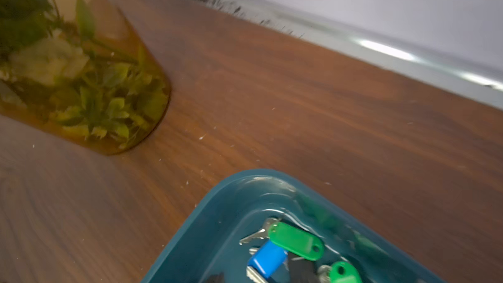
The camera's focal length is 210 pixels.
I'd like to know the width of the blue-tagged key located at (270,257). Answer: Roughly 2.8 cm.
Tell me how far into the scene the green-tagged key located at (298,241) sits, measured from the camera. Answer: That's 18.6 cm.
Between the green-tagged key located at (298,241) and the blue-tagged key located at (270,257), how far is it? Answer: I get 2.9 cm.
